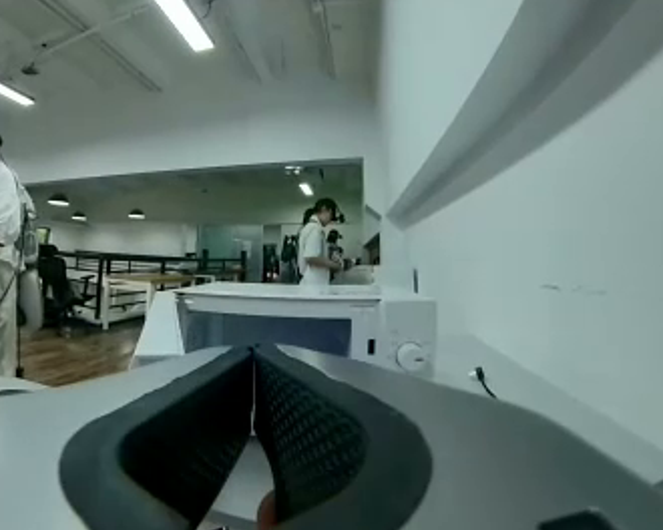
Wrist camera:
> How far is the surface at [288, 189] from the surface at [179, 191], in m? Round it. Number only.
1.8
> How far into the scene is the surface at [392, 346], counting from the camera, in m? Round it. Number only.
0.5
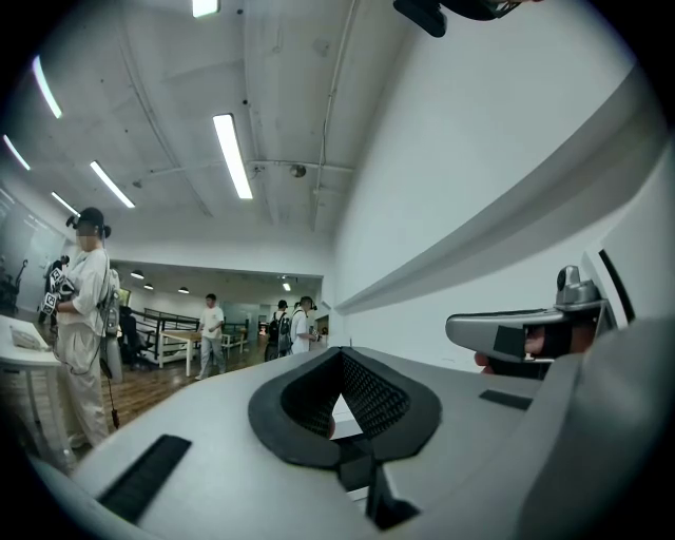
> How far is the surface at [223, 215] from the surface at [464, 158], in m? Round it. Number only.
4.0
> How far into the scene is the surface at [223, 215], counting from the camera, in m? Round it. Number only.
3.0
